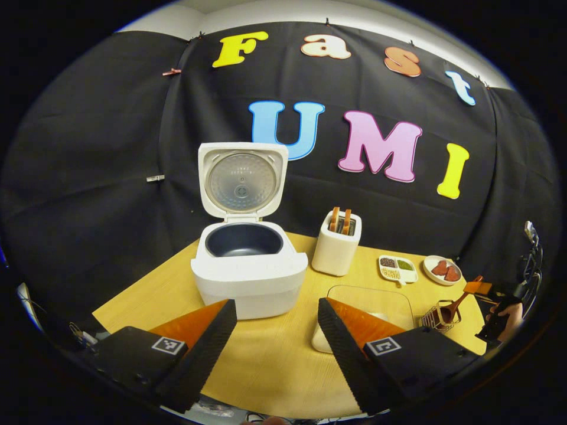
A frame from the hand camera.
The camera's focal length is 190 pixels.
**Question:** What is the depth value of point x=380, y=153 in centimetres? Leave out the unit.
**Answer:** 68.3

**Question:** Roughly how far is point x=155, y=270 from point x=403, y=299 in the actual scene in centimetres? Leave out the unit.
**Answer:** 81.6

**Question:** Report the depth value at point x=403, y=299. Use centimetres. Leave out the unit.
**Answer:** 45.5

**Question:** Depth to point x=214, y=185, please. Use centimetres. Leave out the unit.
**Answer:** 50.2

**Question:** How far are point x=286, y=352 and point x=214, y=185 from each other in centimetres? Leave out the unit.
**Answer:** 51.6

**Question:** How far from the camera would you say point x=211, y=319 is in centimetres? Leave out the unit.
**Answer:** 10.5

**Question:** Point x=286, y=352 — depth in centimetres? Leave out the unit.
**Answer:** 30.0

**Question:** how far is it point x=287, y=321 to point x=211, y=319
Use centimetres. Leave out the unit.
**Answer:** 36.3

